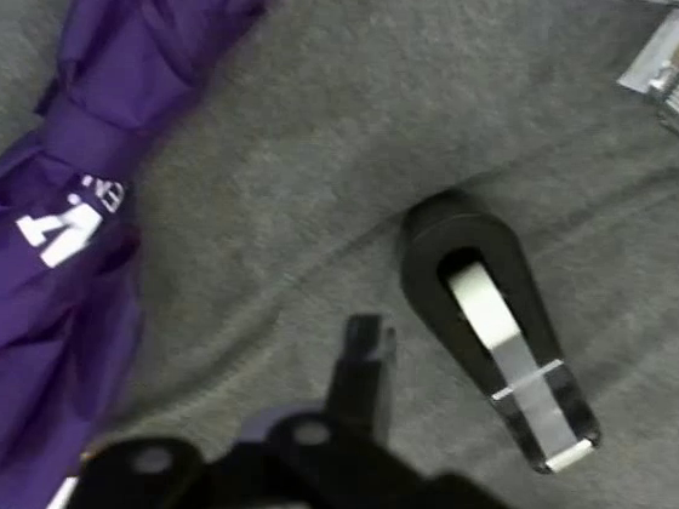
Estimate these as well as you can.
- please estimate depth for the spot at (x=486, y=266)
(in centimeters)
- about 45.5 cm
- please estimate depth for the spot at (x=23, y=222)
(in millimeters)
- about 420 mm
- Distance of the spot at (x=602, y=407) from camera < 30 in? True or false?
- true
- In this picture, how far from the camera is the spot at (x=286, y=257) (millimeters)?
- about 503 mm
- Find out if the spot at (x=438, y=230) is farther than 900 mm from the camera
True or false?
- false
